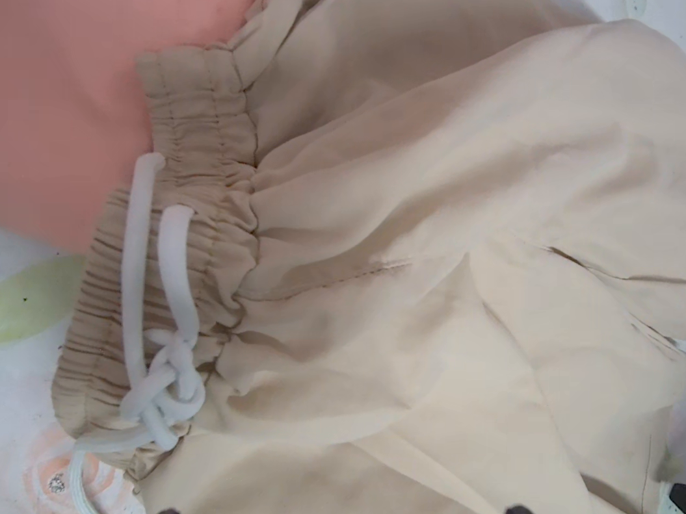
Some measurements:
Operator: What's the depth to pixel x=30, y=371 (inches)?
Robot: It's about 7.4 inches away.
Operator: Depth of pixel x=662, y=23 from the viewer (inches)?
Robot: Around 16.3 inches.
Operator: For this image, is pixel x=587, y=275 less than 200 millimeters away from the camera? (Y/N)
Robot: N
